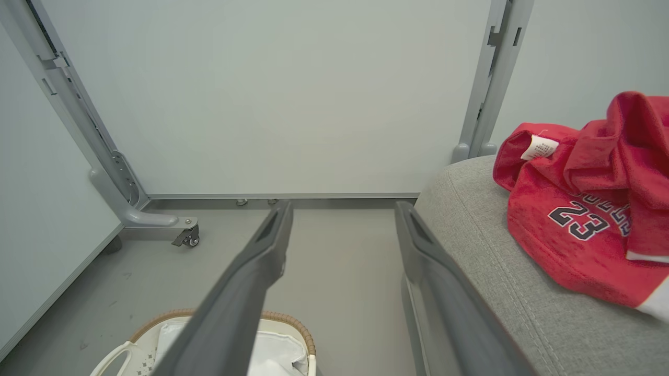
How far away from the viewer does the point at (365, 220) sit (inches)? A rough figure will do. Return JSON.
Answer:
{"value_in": 31}
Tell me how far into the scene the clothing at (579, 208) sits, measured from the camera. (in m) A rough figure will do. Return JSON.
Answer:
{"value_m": 0.22}
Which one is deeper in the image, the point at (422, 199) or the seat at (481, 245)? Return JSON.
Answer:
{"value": "point at (422, 199)"}
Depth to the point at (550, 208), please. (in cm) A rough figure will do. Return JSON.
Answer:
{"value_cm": 23}
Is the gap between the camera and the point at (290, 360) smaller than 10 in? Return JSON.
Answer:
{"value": false}
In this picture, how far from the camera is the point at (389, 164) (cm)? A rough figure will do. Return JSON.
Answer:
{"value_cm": 72}
